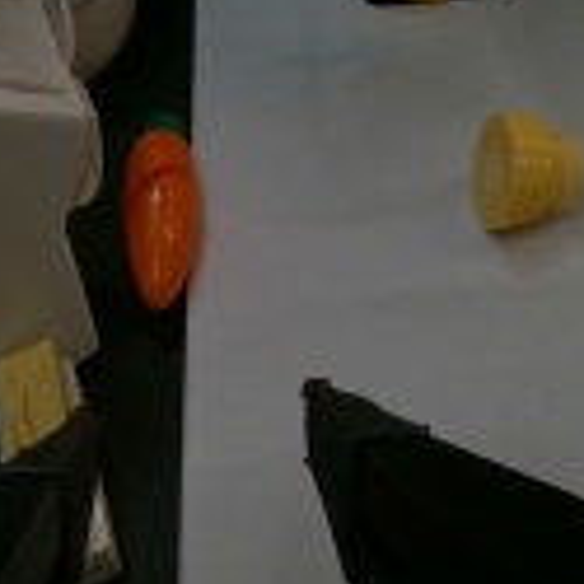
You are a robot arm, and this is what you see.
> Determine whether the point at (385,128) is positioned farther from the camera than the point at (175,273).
yes
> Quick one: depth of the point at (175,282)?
about 11.6 in
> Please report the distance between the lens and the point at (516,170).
about 12.0 in
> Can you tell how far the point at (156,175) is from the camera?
about 12.2 in
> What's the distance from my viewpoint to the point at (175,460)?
about 11.0 in
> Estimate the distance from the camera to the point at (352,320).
about 12.1 in
